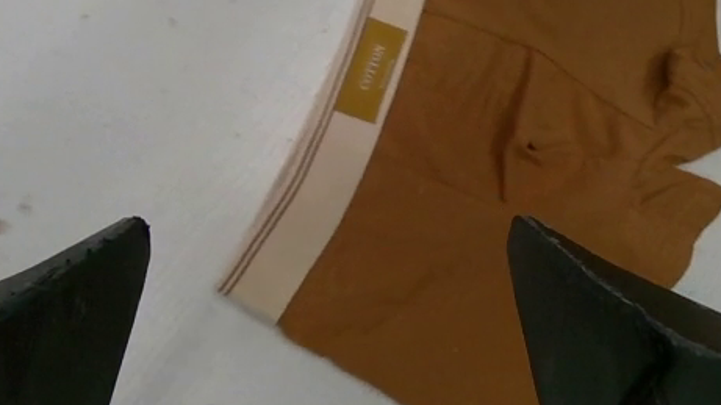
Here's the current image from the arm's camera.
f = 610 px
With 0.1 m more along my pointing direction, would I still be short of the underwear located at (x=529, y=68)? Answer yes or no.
yes
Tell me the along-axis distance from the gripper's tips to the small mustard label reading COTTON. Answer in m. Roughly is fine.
I'd say 0.18 m.
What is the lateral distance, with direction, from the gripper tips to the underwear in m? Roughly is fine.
Around 0.10 m right.
